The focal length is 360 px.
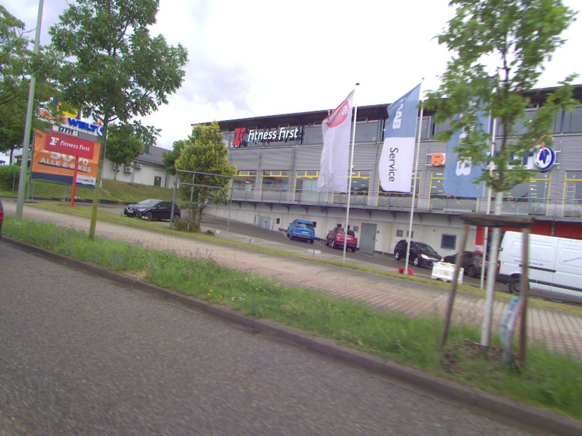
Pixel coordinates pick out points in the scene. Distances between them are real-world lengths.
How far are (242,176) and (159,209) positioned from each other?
13629 mm

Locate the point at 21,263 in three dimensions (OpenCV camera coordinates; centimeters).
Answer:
(-567, 94, 796)

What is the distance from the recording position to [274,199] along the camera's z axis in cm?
3276

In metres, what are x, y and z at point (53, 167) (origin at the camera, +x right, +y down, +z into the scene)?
(-19.00, -3.87, 30.28)

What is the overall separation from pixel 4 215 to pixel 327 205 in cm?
2363

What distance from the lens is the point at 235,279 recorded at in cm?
705

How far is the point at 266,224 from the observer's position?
35132 mm

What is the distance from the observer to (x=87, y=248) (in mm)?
8833

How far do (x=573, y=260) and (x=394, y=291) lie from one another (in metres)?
8.97

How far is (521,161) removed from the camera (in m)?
4.48

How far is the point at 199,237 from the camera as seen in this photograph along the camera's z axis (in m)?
16.5

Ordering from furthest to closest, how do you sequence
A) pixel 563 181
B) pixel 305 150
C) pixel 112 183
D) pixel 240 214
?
pixel 112 183, pixel 240 214, pixel 305 150, pixel 563 181

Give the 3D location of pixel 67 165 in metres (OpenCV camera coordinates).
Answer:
(-18.41, -4.14, 31.12)

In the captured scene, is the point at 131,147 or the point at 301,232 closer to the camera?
the point at 301,232

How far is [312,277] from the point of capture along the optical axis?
9.51 meters

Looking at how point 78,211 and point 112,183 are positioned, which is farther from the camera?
point 112,183

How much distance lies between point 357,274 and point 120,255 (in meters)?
6.50

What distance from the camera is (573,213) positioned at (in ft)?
64.6

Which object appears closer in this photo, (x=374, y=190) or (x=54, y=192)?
(x=374, y=190)

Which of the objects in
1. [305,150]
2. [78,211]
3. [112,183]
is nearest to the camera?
[78,211]

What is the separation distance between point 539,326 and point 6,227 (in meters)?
10.8

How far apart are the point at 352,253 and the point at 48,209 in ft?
67.8

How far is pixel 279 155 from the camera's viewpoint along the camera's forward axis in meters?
34.8
